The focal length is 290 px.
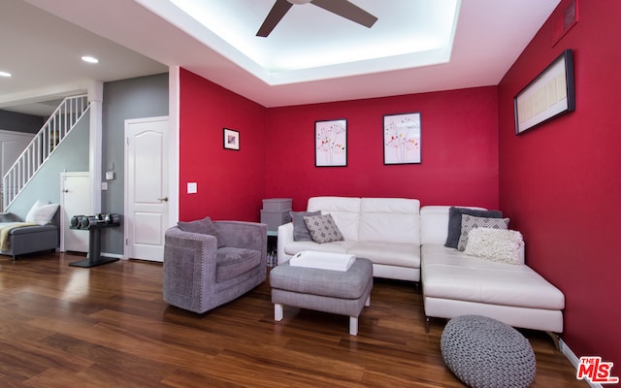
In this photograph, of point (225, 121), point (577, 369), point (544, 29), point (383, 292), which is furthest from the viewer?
point (225, 121)

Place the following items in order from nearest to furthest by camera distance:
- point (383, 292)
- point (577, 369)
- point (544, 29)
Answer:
1. point (577, 369)
2. point (544, 29)
3. point (383, 292)

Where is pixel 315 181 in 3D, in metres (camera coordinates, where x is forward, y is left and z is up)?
(4.80, -0.09, 0.20)

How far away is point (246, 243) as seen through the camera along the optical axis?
3.29 meters

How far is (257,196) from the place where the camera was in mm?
4887

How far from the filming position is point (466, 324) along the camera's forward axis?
181cm

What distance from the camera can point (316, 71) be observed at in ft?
12.2

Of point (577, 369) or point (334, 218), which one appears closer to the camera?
point (577, 369)

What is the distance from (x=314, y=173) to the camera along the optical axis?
189 inches

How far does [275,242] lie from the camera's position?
420 cm

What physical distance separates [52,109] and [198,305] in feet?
23.1

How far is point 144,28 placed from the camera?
2.49 metres

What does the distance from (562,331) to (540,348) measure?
7.3 inches

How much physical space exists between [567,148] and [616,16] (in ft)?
2.70

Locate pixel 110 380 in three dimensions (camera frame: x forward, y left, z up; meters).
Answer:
(1.71, 1.17, -1.09)

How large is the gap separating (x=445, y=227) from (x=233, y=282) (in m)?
2.52

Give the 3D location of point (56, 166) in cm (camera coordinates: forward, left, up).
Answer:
(499, 432, 47)

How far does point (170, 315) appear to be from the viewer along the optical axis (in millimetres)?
2576

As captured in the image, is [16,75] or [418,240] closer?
[418,240]

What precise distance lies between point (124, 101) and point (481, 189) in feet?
17.5

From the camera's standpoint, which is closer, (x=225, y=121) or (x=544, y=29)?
(x=544, y=29)

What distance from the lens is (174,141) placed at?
3.31 metres

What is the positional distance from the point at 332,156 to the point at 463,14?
2.67m
